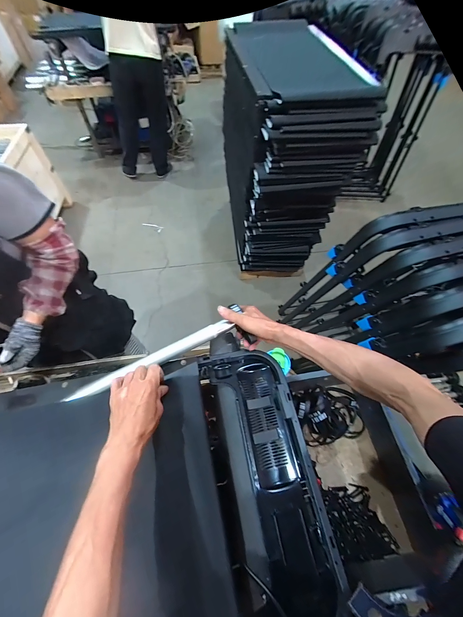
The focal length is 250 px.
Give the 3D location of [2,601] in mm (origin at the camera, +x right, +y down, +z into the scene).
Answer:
(-401, 512, 437)

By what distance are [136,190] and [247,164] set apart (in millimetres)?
1584

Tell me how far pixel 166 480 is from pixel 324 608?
0.352m

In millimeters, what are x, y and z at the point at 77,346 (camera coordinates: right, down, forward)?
(-565, 140, 916)

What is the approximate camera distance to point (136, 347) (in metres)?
1.276

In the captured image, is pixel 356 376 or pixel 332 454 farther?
pixel 332 454

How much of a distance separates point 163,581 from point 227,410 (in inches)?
11.06

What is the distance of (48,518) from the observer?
507 mm

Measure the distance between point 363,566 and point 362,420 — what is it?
13.74 inches

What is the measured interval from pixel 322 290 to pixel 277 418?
1.945 feet

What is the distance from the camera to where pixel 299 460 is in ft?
1.657

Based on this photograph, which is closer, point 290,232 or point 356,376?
point 356,376

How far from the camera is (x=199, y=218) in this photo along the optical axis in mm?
1995

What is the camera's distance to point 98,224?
1.958m

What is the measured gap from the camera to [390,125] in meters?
2.025

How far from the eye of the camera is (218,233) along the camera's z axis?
199.2 centimetres

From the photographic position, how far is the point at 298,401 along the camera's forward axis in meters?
0.789

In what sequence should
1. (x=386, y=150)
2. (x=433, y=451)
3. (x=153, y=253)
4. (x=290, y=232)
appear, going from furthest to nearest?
(x=386, y=150)
(x=153, y=253)
(x=290, y=232)
(x=433, y=451)

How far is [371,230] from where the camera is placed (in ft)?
2.263

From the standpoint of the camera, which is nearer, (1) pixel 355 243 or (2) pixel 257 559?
(2) pixel 257 559

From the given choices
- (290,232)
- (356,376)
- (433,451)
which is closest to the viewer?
(433,451)

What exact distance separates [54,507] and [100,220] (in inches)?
76.07

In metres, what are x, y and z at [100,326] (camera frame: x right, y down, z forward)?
(-0.503, 0.071, 0.961)
